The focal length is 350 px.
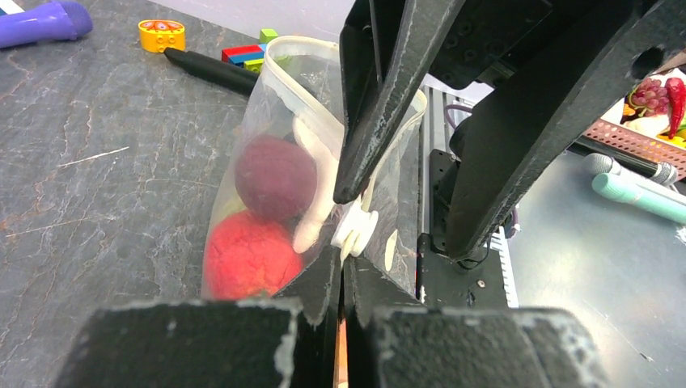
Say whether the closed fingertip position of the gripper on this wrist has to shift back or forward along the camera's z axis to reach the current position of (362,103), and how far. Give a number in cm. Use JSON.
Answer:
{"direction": "back", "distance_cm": 2.3}

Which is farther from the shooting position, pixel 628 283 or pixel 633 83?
pixel 628 283

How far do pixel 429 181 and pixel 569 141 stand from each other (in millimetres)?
415

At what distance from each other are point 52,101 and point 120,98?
70mm

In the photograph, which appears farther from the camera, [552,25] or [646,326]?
[646,326]

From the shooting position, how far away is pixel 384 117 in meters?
0.100

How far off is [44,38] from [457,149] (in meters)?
0.564

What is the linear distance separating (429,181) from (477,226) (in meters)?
0.413

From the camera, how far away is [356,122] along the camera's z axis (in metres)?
0.122

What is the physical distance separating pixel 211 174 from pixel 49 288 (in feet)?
0.608

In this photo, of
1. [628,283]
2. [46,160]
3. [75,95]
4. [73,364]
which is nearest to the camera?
[73,364]

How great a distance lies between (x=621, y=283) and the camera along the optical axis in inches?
19.86

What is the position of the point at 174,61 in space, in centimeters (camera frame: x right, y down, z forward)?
(-25.7, -19.7, 51.1)

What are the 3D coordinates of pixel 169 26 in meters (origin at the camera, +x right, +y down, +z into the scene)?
(-0.276, -0.260, 0.533)

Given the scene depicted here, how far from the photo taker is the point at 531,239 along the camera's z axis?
510 mm

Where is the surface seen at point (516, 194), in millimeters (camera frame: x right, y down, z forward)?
(54, 0, 112)

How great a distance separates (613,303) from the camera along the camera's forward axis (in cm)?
47.4

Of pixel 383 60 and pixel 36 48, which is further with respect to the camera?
pixel 36 48

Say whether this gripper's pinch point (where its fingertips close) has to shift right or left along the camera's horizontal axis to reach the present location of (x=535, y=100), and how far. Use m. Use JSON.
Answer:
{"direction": "right", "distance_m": 0.064}

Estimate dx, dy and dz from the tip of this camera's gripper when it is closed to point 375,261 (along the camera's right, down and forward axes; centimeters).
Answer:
(3.3, 5.8, 25.2)

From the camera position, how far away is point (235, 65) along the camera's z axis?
52.1 cm

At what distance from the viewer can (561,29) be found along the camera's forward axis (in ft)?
0.411

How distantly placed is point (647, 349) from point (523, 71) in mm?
502

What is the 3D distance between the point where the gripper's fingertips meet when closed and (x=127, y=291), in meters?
0.262

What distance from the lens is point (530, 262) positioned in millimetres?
478

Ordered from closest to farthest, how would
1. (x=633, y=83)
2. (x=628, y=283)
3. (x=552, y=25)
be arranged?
(x=633, y=83)
(x=552, y=25)
(x=628, y=283)

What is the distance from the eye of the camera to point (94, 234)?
333mm
